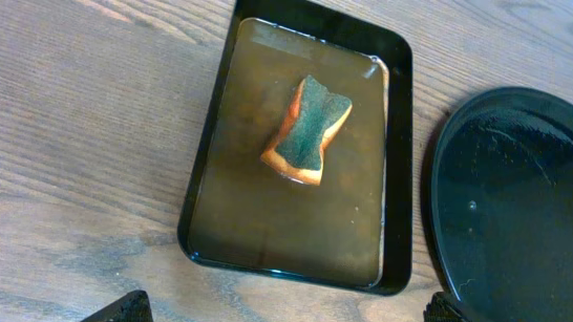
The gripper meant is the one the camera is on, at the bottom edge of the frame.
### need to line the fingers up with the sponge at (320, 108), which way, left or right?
I'd say right.

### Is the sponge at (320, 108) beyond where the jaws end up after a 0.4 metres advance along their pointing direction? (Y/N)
N

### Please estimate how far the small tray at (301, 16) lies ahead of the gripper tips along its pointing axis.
Still 31.6 centimetres.

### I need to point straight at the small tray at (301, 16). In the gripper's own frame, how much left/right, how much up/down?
Shift 1.3 centimetres to the right and 7.9 centimetres up.

